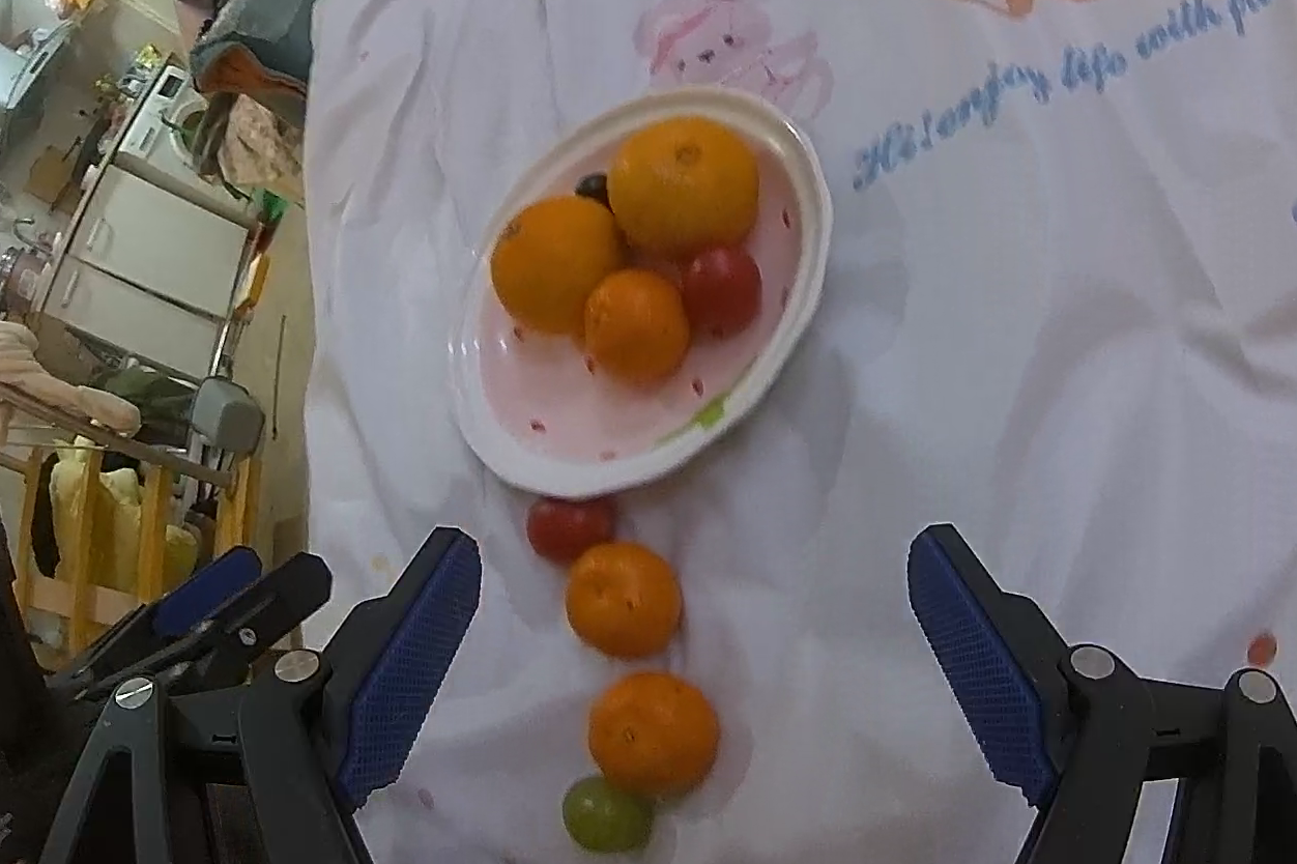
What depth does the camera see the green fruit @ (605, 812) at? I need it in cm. about 17.8 centimeters
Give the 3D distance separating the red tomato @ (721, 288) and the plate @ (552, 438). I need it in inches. about 3.9 inches
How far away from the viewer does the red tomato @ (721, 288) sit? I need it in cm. about 23.9 centimeters
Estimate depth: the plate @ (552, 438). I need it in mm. about 271 millimeters
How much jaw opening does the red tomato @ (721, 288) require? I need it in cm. about 3.1 centimeters
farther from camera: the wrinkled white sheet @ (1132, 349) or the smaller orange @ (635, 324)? the smaller orange
